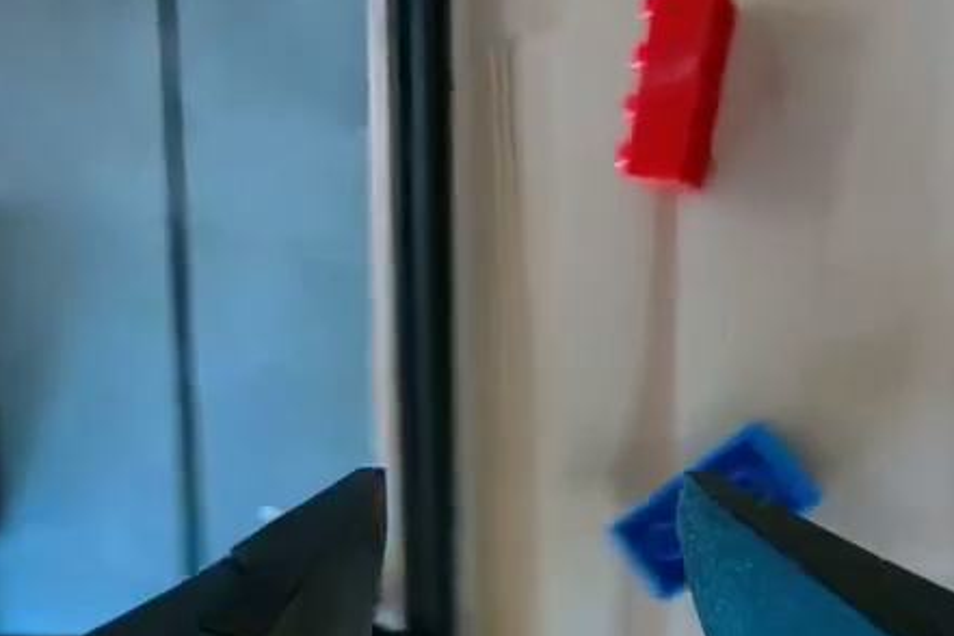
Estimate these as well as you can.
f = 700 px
Determine, in the wrist camera frame, whether the TCP must shift up or down to point straight at the red block at x=665, y=156. Answer: up
how much to nudge the hand left or right for the red block at x=665, y=156 Answer: right 0.048 metres
Should the TCP slide left or right to align with the blue block at x=758, y=461? Answer: right
how far do I still have to push forward to be even with the red block at x=665, y=156 Answer: about 0.139 metres
Would a 0.2 metres advance of the TCP along its approach vector fall short of the blue block at x=758, y=461? (yes/no) Answer: no
